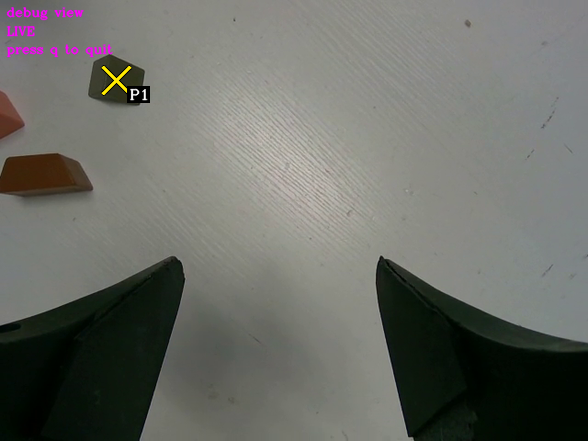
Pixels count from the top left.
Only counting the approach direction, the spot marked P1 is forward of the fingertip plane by 6.8 in.
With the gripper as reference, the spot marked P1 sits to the left.
